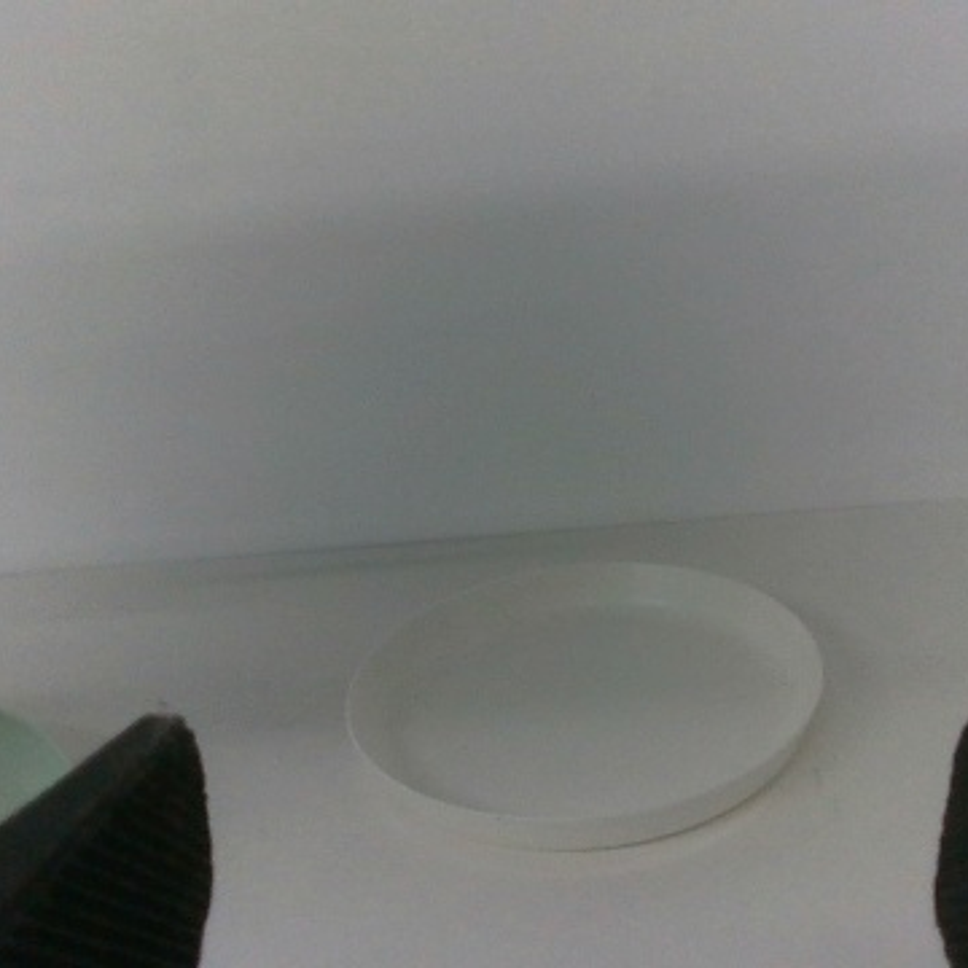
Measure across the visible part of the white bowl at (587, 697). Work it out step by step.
True size ≈ 17.8 cm
Edge pixels: (348, 707), (818, 707)
Size in the image = 818 − 348 = 470 px
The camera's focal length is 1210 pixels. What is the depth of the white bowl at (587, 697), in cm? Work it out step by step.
Distance = focal length × true size ÷ size in the image = 1210 × 17.8 ÷ 470 = 45.8 cm
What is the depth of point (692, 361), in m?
0.612
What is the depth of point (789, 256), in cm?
58.8
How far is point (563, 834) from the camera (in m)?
0.398
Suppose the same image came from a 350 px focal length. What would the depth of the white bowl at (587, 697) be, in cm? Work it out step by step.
Distance = focal length × true size ÷ size in the image = 350 × 17.8 ÷ 470 = 13.3 cm
